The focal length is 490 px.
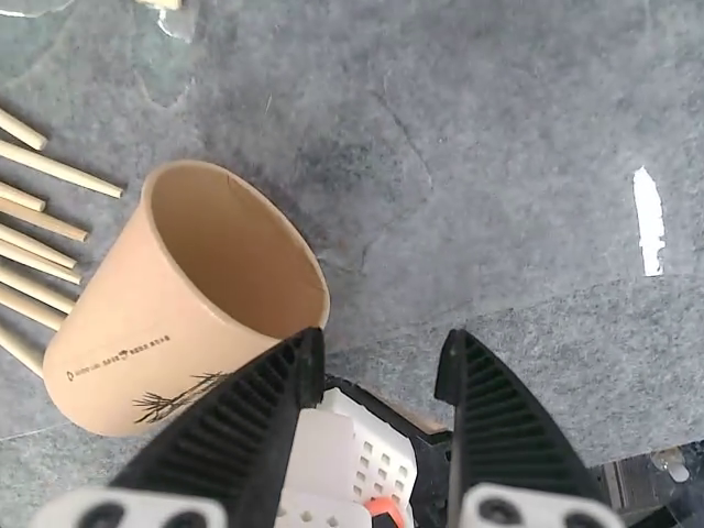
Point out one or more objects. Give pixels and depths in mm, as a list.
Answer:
- white scrap (649, 202): 202 mm

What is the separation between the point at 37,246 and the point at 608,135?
0.233 meters

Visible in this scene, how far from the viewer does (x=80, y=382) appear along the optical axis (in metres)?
0.165

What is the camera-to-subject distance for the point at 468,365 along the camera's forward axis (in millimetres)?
115

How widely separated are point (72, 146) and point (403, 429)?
188mm

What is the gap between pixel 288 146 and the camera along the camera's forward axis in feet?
0.636

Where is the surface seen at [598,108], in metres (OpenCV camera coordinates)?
(0.089, -0.059, 0.189)

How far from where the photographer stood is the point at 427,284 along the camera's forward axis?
21.5 centimetres

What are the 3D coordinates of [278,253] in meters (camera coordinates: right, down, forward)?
(-0.033, -0.004, 0.197)

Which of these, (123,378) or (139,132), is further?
(139,132)

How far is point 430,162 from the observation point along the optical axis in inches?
7.71

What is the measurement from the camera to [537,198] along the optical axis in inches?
7.93

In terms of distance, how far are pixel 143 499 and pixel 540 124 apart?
7.01 inches

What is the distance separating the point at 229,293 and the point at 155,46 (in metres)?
0.095

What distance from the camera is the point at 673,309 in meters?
0.220

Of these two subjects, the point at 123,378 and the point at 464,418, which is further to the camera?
the point at 123,378

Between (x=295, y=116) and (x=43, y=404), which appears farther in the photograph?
(x=43, y=404)

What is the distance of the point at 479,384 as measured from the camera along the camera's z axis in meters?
0.108
